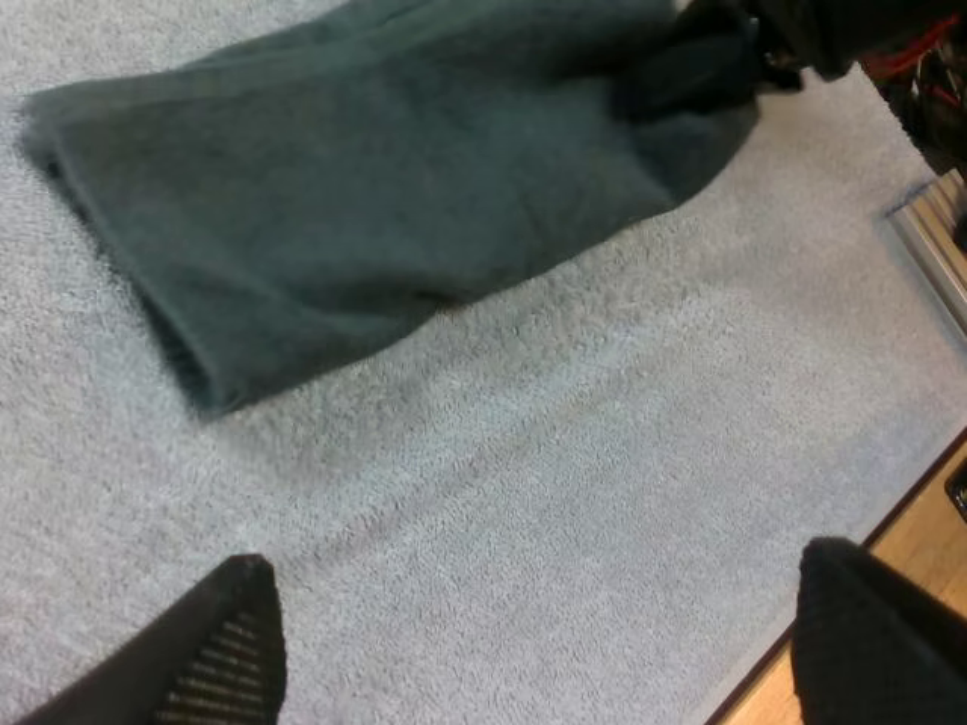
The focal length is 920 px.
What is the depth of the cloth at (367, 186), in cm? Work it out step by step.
Real span ≈ 26.8 cm
Endpoints: (114, 258), (754, 77)
Apparent span = √((754 - 114)² + (258 - 77)²) = 665 px
Depth = focal length · real span / apparent span = 920 · 26.8 / 665 = 37.1 cm
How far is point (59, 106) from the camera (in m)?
0.33
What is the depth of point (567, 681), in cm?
34.4
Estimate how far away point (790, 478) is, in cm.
43.5
